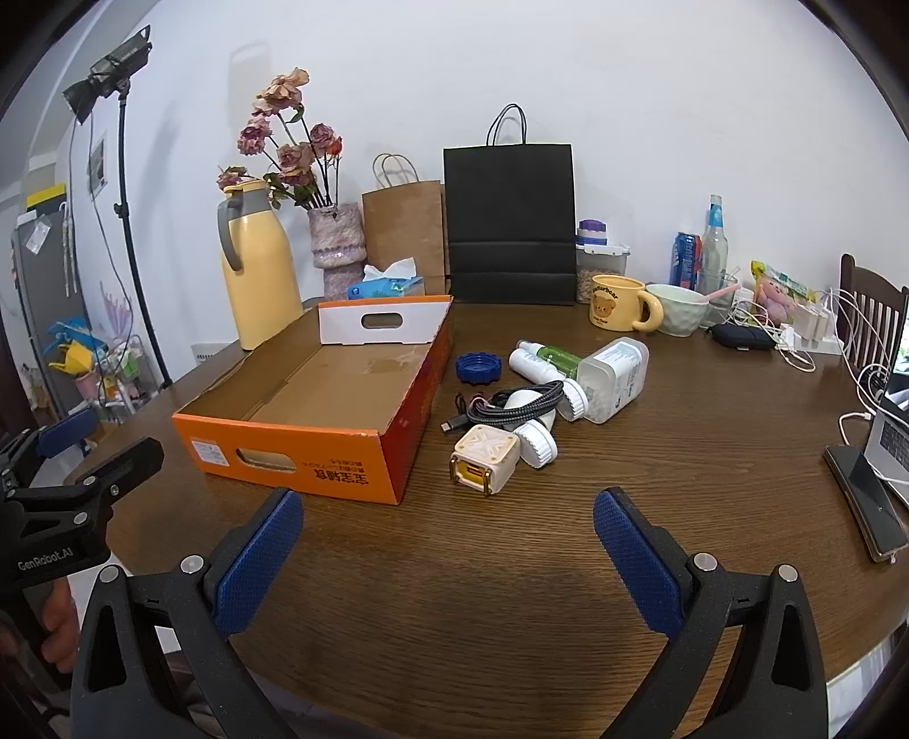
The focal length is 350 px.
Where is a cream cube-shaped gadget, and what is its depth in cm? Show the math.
Location: (487, 452)
Opposite edges: (472, 487), (496, 428)
Span in pixels = √((496 - 472)² + (487 - 428)²) = 64 px
Real span ≈ 5.0 cm
Distance = focal length × real span / span in pixels = 350 × 5.0 / 64 = 27.3 cm
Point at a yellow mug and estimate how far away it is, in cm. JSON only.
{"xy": [617, 298], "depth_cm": 50.1}
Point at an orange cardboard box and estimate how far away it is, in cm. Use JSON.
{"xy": [323, 411], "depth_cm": 37.7}
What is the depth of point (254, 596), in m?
0.067
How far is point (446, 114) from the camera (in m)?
0.606
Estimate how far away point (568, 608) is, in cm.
16.9
